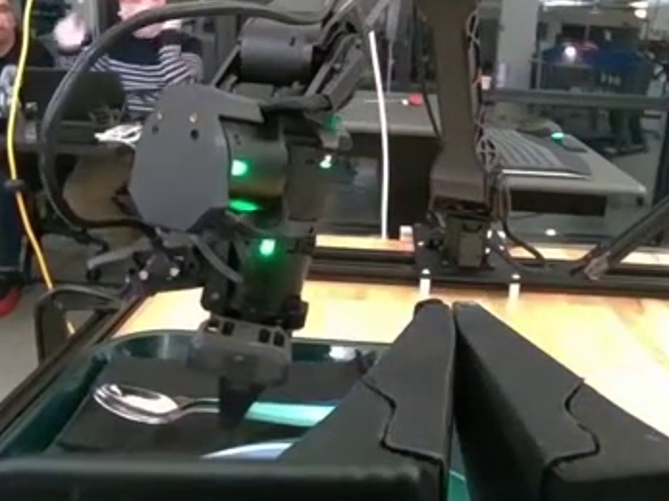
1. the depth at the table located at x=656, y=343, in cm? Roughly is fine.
Its depth is about 63 cm.
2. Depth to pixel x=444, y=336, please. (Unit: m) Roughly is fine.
The camera is 0.09 m from pixel x=444, y=336.
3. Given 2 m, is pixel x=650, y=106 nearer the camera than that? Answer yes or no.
No.
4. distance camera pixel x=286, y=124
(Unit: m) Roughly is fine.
It's roughly 0.37 m from the lens.
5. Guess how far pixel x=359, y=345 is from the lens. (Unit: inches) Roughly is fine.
I'd estimate 22 in.
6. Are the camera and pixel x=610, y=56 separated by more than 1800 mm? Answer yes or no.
Yes.
